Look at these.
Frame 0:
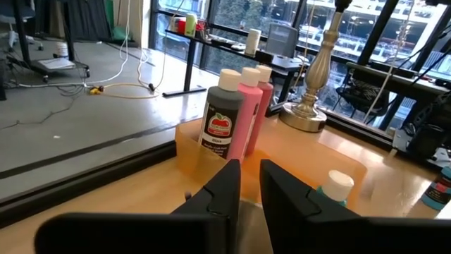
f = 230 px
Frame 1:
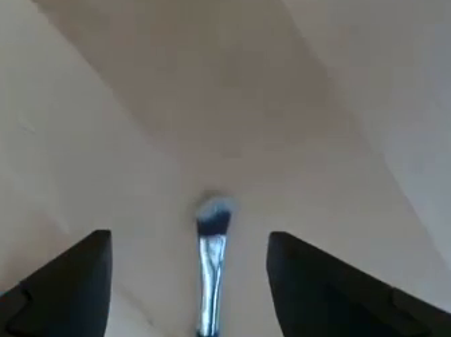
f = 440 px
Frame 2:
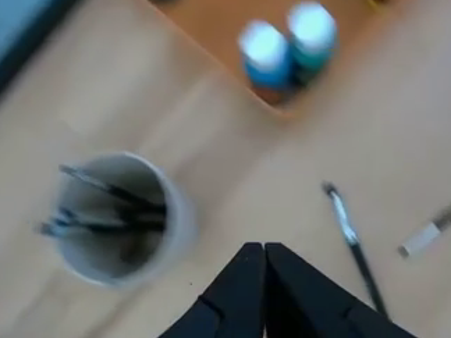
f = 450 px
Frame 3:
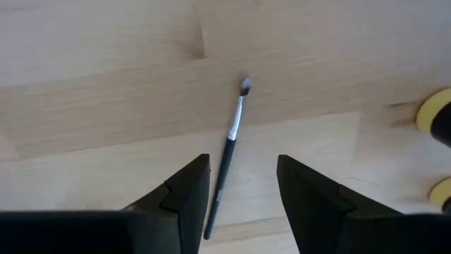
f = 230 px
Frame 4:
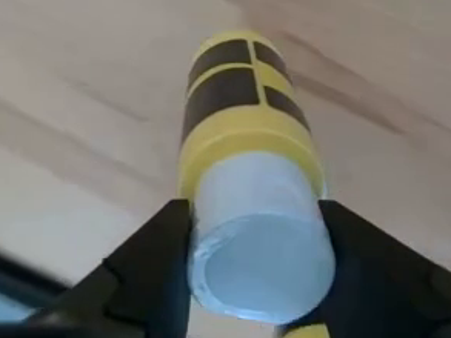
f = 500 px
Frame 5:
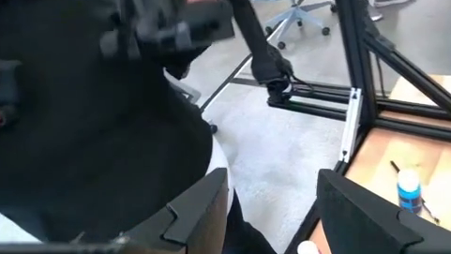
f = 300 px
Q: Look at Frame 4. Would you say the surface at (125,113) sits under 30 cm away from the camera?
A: yes
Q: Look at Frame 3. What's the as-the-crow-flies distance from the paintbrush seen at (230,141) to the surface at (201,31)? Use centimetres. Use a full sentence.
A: The vector from the paintbrush seen at (230,141) to the surface at (201,31) has a length of 7 cm.
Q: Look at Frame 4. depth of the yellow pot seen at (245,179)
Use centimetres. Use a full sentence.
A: The z-distance from the camera to the yellow pot seen at (245,179) is 9 cm.
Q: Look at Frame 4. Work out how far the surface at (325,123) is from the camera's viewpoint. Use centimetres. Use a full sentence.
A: Looking through the camera, the surface at (325,123) is about 22 cm away.
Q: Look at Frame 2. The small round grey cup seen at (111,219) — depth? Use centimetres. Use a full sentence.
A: From the lens, the small round grey cup seen at (111,219) is about 32 cm away.
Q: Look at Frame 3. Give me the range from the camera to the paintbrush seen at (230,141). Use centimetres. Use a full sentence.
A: The paintbrush seen at (230,141) sits 15 cm from the camera.
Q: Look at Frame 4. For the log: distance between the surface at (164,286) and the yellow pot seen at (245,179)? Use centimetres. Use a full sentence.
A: The estimated distance from the yellow pot seen at (245,179) to the surface at (164,286) is 3 cm.
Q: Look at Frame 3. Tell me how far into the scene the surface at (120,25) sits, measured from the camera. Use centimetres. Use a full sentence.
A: The range from the camera to the surface at (120,25) is 12 cm.
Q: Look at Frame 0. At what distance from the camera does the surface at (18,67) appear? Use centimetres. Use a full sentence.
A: The depth of the surface at (18,67) is 259 cm.
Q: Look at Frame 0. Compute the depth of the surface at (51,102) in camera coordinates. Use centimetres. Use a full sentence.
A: The estimated depth of the surface at (51,102) from the camera is 210 cm.
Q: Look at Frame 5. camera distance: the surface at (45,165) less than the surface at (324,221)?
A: no
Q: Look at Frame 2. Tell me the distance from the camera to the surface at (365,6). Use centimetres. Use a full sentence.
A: From the lens, the surface at (365,6) is about 41 cm away.
